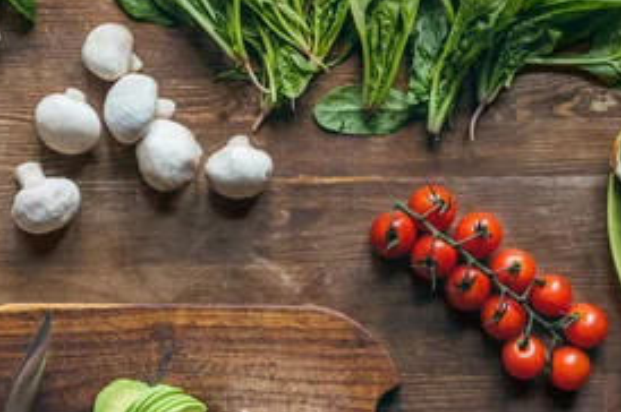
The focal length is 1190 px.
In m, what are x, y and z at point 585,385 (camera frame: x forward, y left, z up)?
(2.27, -0.52, -0.34)

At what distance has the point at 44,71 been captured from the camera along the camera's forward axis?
2254mm

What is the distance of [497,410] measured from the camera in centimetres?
226

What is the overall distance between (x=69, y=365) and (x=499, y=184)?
2.87ft

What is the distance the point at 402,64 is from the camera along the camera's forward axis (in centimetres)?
229

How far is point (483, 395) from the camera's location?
7.40 feet

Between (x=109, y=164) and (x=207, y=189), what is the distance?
19 centimetres

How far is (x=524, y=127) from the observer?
230 centimetres

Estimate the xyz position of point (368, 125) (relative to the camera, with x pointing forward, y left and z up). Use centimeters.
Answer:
(226, -11, 15)

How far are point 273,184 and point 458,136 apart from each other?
36 centimetres

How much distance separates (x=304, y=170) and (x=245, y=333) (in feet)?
1.08

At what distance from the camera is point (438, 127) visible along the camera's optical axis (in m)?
2.24

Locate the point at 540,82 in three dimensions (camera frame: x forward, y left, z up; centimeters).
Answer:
(230, -43, 23)

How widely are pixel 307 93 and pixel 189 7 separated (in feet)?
0.89

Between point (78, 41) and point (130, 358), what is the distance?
23.9 inches

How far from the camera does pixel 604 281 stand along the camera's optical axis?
229cm

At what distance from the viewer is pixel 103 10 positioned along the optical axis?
226 cm

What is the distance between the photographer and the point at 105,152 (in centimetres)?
225
